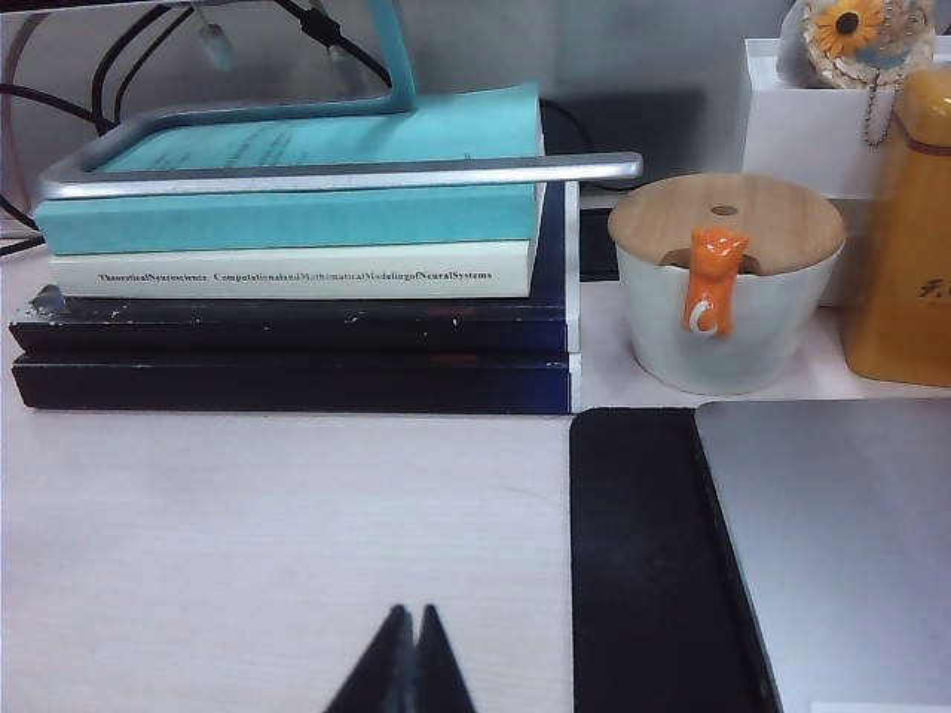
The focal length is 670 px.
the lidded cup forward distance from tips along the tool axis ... 7.4 inches
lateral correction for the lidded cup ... Right
